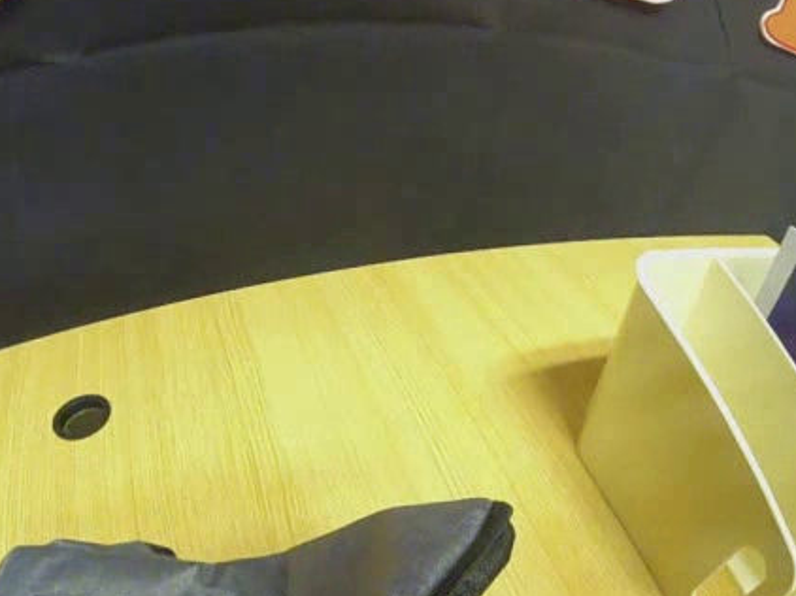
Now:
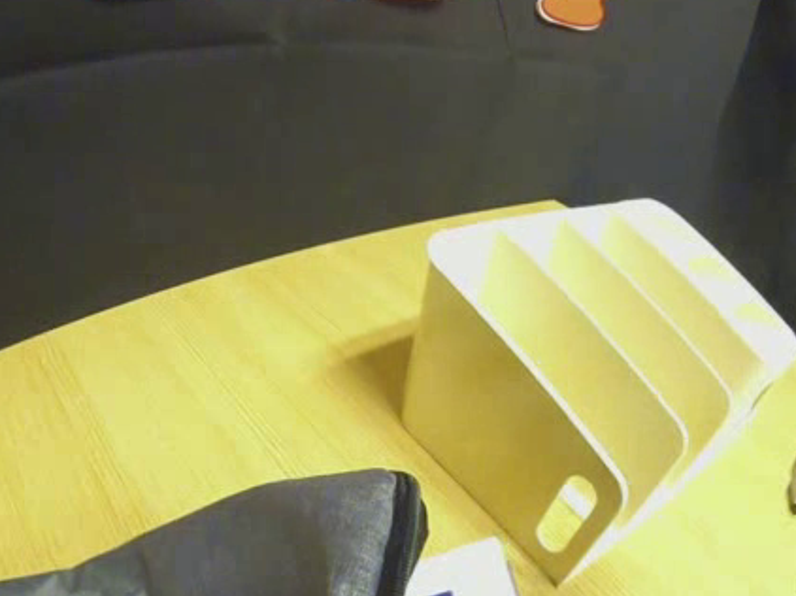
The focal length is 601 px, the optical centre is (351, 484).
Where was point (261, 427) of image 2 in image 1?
[430, 426]
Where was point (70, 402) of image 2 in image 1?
[239, 368]
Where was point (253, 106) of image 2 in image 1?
[469, 91]
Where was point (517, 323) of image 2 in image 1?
[718, 362]
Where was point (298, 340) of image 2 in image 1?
[485, 342]
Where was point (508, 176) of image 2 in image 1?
[722, 202]
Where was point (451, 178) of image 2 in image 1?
[668, 195]
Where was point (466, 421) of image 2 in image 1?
[645, 459]
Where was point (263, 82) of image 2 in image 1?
[480, 67]
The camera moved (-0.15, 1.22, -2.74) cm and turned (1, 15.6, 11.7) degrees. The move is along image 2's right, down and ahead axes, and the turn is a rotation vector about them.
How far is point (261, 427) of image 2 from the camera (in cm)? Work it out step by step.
In image 1: (430, 426)
Lens distortion: too large to triangulate
Depth ≈ 52.5 cm
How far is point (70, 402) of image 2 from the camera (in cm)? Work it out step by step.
In image 1: (239, 368)
Lens distortion: too large to triangulate
Depth ≈ 52.0 cm
